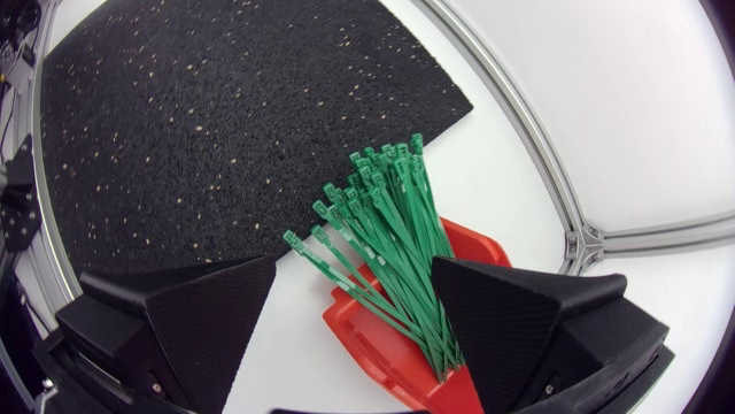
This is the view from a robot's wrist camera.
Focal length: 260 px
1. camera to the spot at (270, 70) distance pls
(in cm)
About 27.5 cm.
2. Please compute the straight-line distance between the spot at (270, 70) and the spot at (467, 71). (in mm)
About 312 mm.
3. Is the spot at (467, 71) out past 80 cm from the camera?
no
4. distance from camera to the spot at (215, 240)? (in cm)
Looks like 23.3 cm.
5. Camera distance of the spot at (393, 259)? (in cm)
It's roughly 21.0 cm from the lens.
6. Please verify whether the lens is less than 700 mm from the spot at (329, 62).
yes
